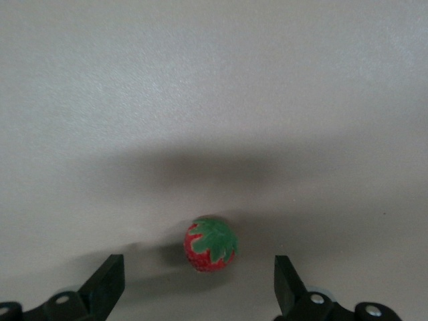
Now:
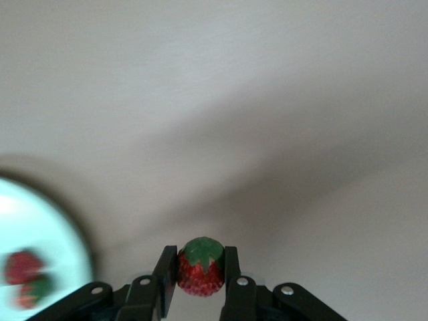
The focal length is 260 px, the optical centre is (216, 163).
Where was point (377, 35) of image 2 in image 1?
[178, 95]
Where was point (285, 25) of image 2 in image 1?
[50, 45]
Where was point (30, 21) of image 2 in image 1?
out of view
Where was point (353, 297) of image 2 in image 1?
out of view
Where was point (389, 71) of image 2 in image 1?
[190, 145]
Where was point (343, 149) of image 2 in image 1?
[118, 238]
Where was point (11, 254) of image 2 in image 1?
out of view
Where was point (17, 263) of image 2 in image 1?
out of view
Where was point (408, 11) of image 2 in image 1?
[217, 76]
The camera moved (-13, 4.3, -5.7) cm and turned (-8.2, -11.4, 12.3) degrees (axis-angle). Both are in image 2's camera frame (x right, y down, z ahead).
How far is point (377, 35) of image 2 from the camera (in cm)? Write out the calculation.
Match in image 1: (178, 95)
Lens distortion: small
With the camera's turn undone = (178, 95) rotated by (8.2, 11.4, -12.3) degrees = (211, 60)
Disparity in x = 211 − 377 = -166 px
Pixels from centre = 211 − 216 = -5 px
Depth = (focal length × move right − pixels from centre × move ahead) ÷ disparity = (260 × (-13) − (-5) × (-5.7)) ÷ (-166) = (-3380 − 28.5) ÷ (-166) = -3408.5 ÷ (-166) = 20.5 cm
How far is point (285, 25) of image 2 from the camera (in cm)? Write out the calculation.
Match in image 1: (50, 45)
Lens distortion: small
With the camera's turn undone = (50, 45) rotated by (8.2, 11.4, -12.3) degrees = (84, 45)
Disparity in x = 84 − 285 = -201 px
Pixels from centre = 84 − 216 = -132 px
Depth = (focal length × move right − pixels from centre × move ahead) ÷ disparity = (260 × (-13) − (-132) × (-5.7)) ÷ (-201) = (-3380 − 752.4) ÷ (-201) = -4132.4 ÷ (-201) = 20.6 cm
